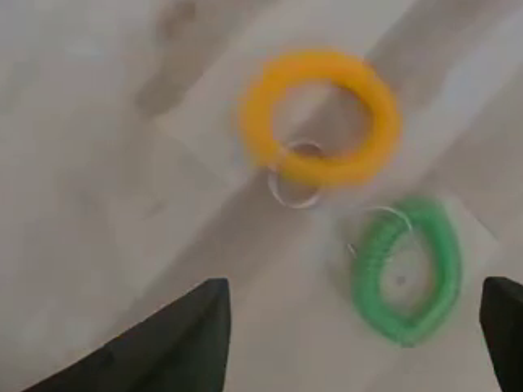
Which direction, left or right, in the image should the green keychain near 405,329 be carried to place it onto the orange keychain near 311,65?
left

In normalised coordinates running from -1 at the right edge to +1 at the left edge, is the green keychain near 405,329's horizontal coordinate negative or positive?
negative

Which has less clearance from the photo's bottom edge, the green keychain near 405,329 or the orange keychain near 311,65?
the green keychain

